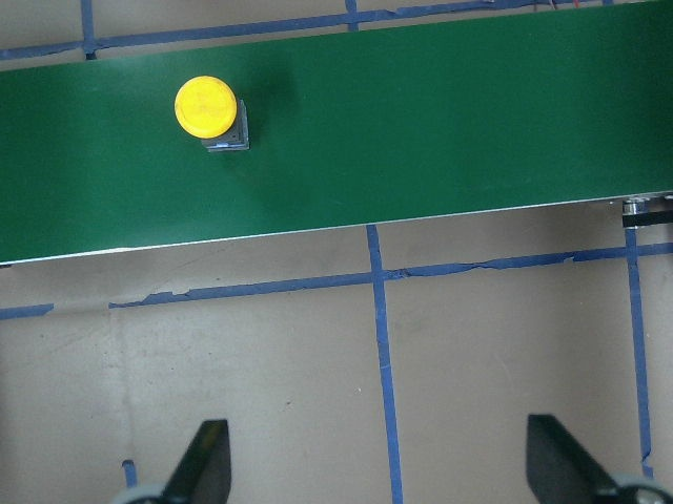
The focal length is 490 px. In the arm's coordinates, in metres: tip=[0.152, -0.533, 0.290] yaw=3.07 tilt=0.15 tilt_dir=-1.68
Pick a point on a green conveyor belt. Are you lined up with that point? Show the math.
Green conveyor belt: pixel (531, 109)
Spot straight below the gripper: (351, 327)
Error right in the image ≈ 0.141 m
Error up in the image ≈ 0.175 m
Image right, in the arm's axes = (cos(yaw), sin(yaw)) = (cos(3.07), sin(3.07)) = (-0.997, 0.072)
Image up, in the arm's axes = (-sin(yaw), cos(yaw)) = (-0.072, -0.997)
Move = error right · image right + error up · image up = 0.141 · (-0.997, 0.072) + 0.175 · (-0.072, -0.997) = (-0.153, -0.164) m
Goal = tip + move = (0.152, -0.533) + (-0.153, -0.164) = (-0.001, -0.697) m
Distance to move = √((-0.153)² + (-0.164)²) = 0.224 m
Lined up (within 0.02 m)? 0.224 ≥ 0.02, so no
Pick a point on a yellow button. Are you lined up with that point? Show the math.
Yellow button: pixel (206, 107)
Spot straight below the gripper: (351, 327)
Error right in the image ≈ -0.096 m
Error up in the image ≈ 0.162 m
Image right, in the arm's axes = (cos(yaw), sin(yaw)) = (cos(3.07), sin(3.07)) = (-0.997, 0.072)
Image up, in the arm's axes = (-sin(yaw), cos(yaw)) = (-0.072, -0.997)
Move = error right · image right + error up · image up = -0.096 · (-0.997, 0.072) + 0.162 · (-0.072, -0.997) = (0.084, -0.168) m
Goal = tip + move = (0.152, -0.533) + (0.084, -0.168) = (0.236, -0.701) m
Distance to move = √(0.084² + (-0.168)²) = 0.188 m
Lined up (within 0.02 m)? 0.188 ≥ 0.02, so no
